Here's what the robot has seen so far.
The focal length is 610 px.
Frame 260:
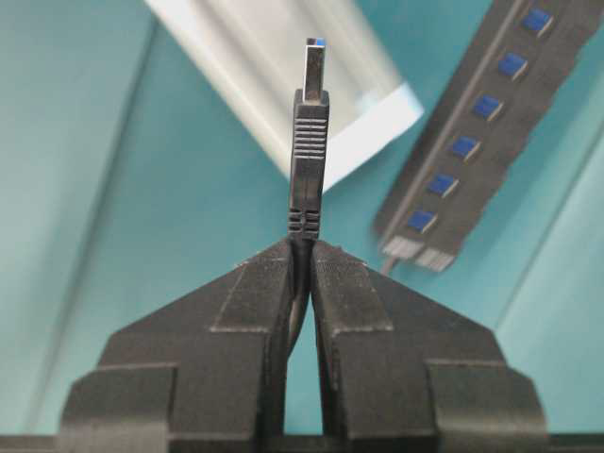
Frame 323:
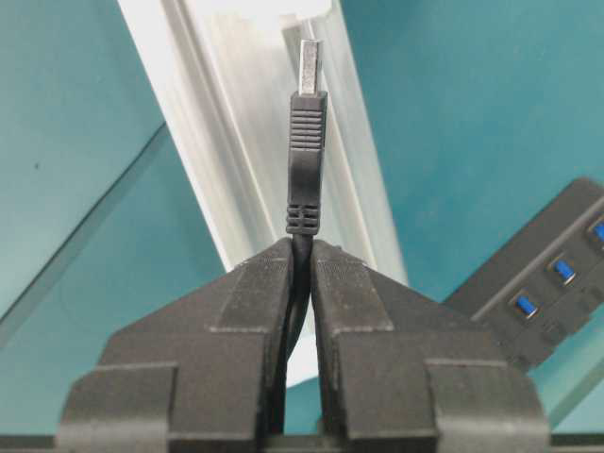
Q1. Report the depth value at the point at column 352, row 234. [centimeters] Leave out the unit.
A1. 22.2

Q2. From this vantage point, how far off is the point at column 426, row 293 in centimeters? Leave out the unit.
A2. 26.7

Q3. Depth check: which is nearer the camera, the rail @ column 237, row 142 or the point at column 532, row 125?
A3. rail @ column 237, row 142

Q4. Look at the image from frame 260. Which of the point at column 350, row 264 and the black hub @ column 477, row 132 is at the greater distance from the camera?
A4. black hub @ column 477, row 132

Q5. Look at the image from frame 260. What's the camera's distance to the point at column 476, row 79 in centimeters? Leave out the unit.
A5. 27.6

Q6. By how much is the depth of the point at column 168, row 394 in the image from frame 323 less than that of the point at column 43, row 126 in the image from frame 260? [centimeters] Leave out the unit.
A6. 19.9

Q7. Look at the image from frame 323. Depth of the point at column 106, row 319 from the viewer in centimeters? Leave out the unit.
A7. 23.9

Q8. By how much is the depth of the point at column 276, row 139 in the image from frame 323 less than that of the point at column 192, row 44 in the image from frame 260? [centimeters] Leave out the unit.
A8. 4.2

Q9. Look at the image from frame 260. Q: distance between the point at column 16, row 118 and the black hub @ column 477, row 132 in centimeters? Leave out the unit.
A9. 20.5

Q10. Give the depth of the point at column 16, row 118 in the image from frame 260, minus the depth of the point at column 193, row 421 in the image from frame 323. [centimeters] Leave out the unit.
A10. 19.8

